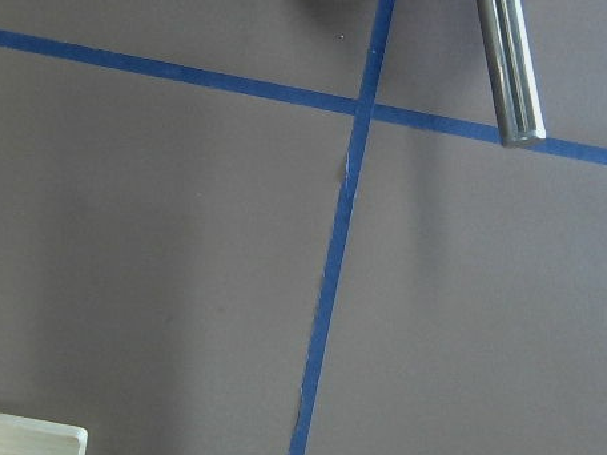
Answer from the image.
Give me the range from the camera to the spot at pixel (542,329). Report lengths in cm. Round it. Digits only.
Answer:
39
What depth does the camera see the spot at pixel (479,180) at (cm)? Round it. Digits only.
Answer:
39
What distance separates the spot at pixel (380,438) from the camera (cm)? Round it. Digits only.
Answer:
39
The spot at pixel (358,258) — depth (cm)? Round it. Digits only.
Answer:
38
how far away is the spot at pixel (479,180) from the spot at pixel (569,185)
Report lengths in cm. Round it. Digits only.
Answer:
6
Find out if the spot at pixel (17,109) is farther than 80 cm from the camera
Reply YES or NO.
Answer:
NO
